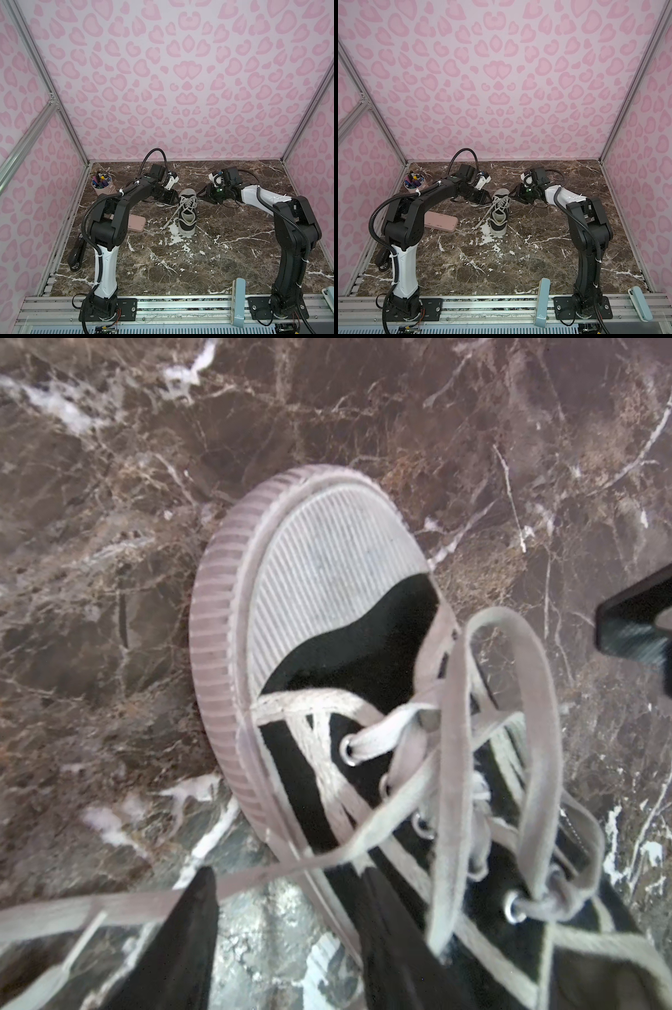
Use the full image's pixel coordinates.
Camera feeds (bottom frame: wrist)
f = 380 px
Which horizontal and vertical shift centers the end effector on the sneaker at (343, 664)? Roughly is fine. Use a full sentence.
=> To aim the arm at the sneaker at (343, 664), jog it 0.02 m right and 0.04 m up.
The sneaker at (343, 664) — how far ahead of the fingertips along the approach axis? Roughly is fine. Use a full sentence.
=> The along-axis distance from the fingertips to the sneaker at (343, 664) works out to 0.04 m.
